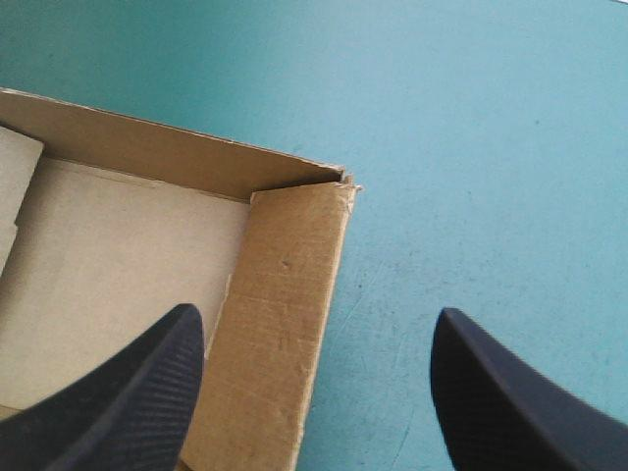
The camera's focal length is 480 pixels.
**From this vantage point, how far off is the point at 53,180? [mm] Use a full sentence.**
The distance from the camera to the point at 53,180 comes out to 364 mm.

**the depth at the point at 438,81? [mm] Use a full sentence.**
Looking through the camera, the point at 438,81 is about 414 mm away.

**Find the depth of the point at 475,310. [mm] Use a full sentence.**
The z-distance from the camera to the point at 475,310 is 369 mm.

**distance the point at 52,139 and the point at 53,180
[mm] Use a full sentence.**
The straight-line distance between the point at 52,139 and the point at 53,180 is 53 mm.

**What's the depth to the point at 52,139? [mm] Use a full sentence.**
The point at 52,139 lies at roughly 322 mm from the camera.

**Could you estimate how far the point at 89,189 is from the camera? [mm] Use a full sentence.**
Along the camera's viewing axis, the point at 89,189 is 364 mm out.

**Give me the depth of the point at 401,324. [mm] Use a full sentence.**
The point at 401,324 lies at roughly 364 mm from the camera.

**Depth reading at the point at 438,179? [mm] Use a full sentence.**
The distance from the camera to the point at 438,179 is 393 mm.

